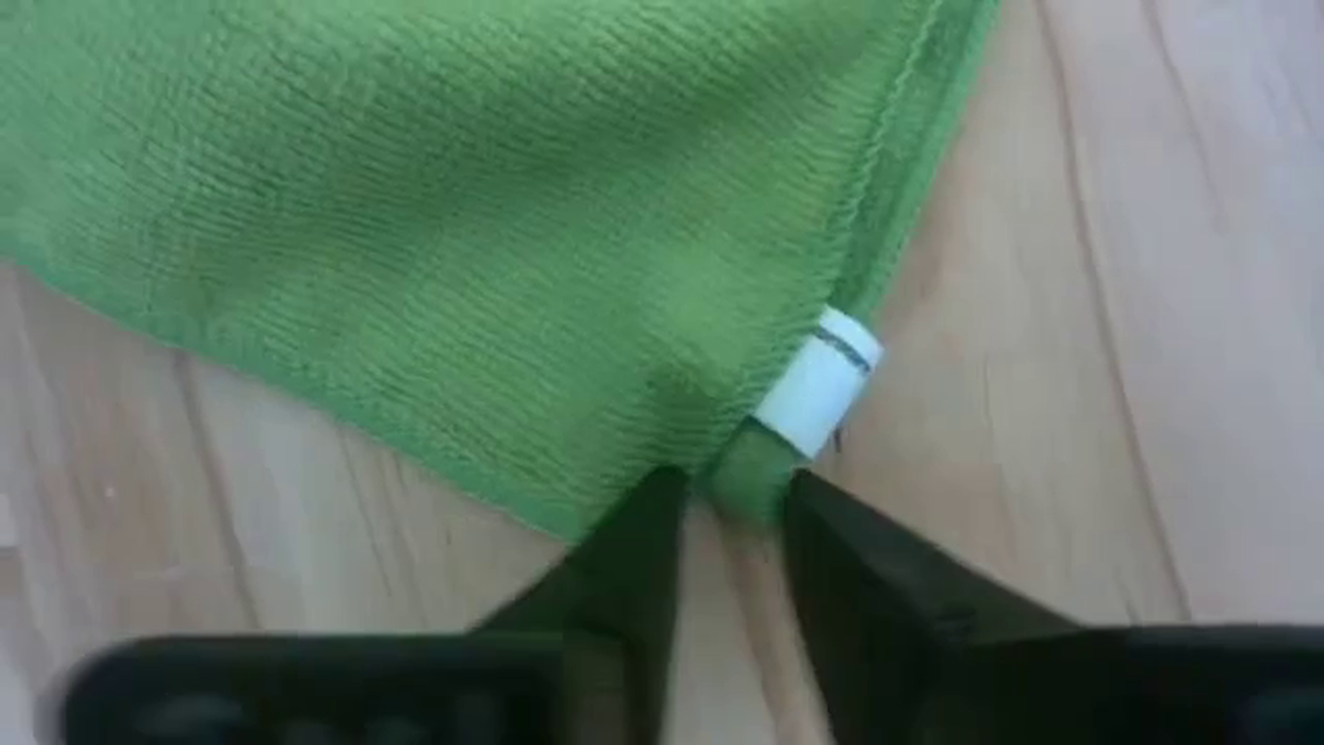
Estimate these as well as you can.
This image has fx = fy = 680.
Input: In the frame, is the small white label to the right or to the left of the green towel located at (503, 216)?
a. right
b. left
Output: a
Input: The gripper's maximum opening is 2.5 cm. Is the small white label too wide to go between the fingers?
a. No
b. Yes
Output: a
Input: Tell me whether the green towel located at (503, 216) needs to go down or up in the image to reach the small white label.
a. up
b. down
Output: b
